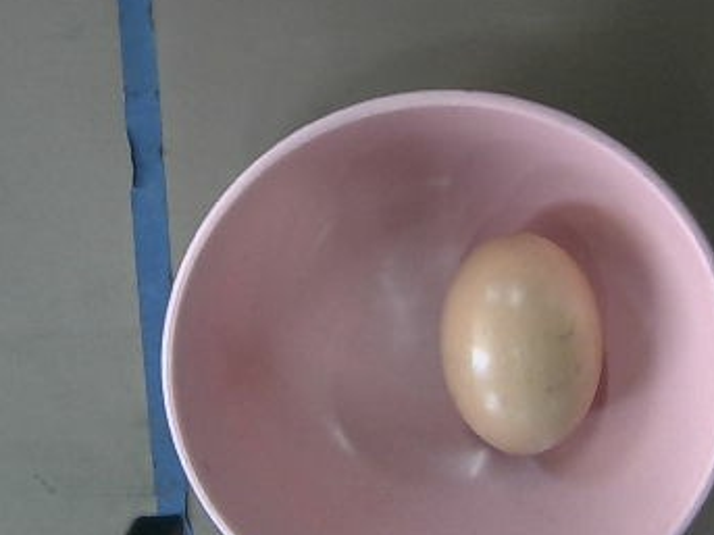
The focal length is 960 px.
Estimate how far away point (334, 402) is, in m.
0.275
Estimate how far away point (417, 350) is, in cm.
27.8
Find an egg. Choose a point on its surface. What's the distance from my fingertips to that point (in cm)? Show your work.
Where the fingertips would meet: at (473, 534), depth ≈ 16.0 cm
Egg: at (521, 321), depth ≈ 24.5 cm
Forward = object depth − fingertip depth = 24.5 − 16.0 = 8.5 cm
Right of the fingertips ≈ 1.8 cm
Down from the fingertips ≈ -2.3 cm
Total distance = √(forward² + right² + down²) = √(8.5² + 1.8² + (-2.3)²) = 9.0 cm
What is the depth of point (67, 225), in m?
0.279
